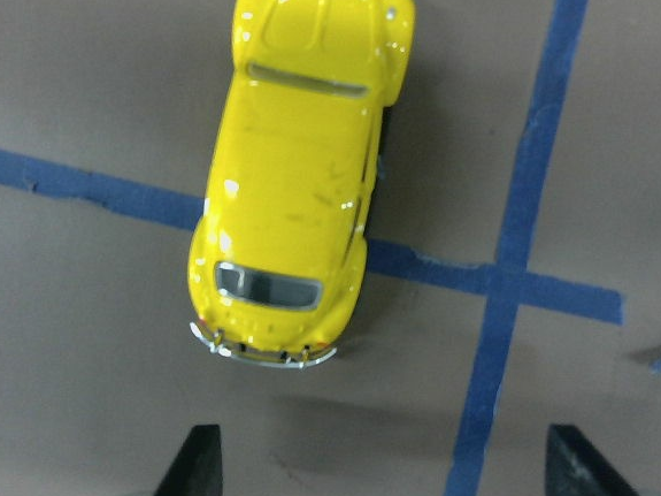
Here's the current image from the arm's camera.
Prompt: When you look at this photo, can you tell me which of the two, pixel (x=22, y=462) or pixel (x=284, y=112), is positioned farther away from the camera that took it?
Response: Pixel (x=22, y=462), by depth.

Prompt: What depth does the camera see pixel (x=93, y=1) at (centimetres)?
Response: I'd estimate 15.7 centimeters.

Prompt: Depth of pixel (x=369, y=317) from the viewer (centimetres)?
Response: Approximately 16.1 centimeters.

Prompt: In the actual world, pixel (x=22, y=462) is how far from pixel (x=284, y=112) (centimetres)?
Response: My estimate is 13.1 centimeters.

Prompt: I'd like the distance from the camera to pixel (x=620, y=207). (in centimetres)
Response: Around 16.1 centimeters.

